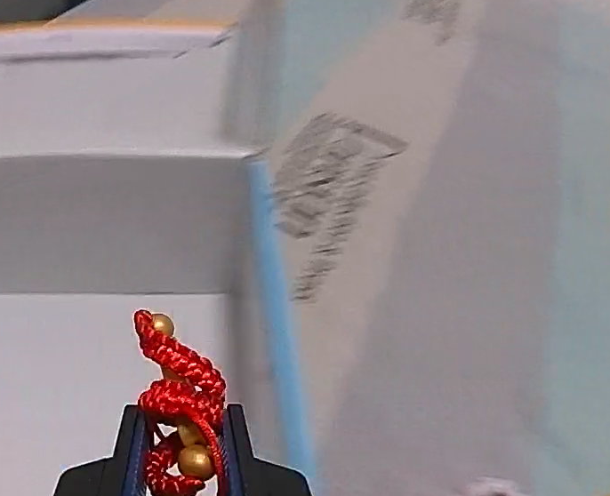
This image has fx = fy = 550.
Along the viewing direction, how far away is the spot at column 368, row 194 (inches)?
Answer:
20 inches.
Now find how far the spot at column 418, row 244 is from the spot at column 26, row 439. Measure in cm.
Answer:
About 34 centimeters apart.
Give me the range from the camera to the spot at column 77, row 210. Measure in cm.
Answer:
About 32 centimeters from the camera.
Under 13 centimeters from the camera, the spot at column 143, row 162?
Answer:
no
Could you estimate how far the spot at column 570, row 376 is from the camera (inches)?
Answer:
Somewhere near 15 inches.
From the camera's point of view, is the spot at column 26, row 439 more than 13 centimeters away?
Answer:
yes
